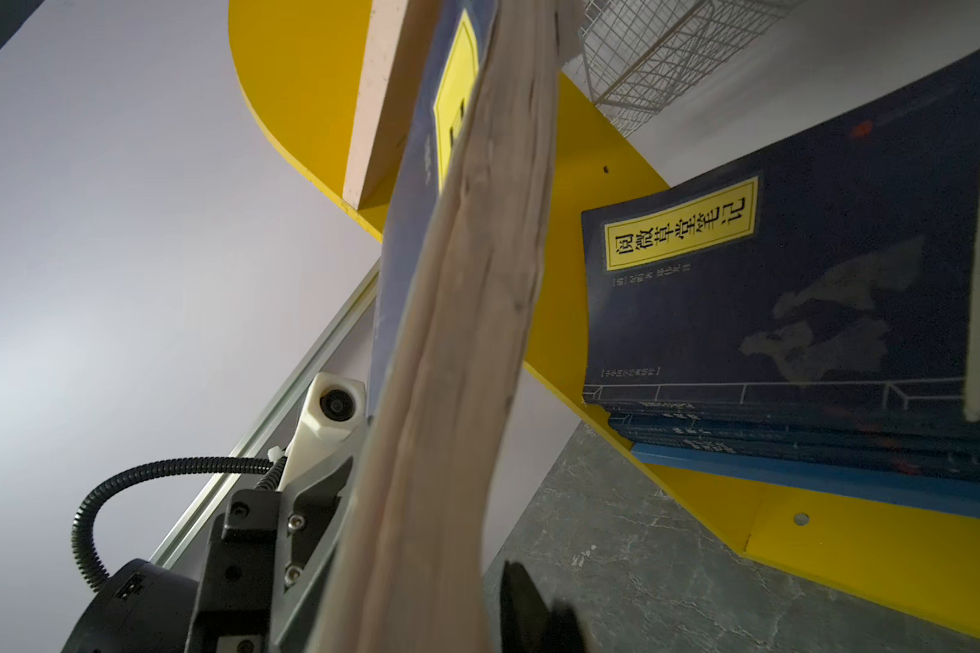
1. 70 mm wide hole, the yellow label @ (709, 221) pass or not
yep
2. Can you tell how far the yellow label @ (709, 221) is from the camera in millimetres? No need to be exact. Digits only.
234
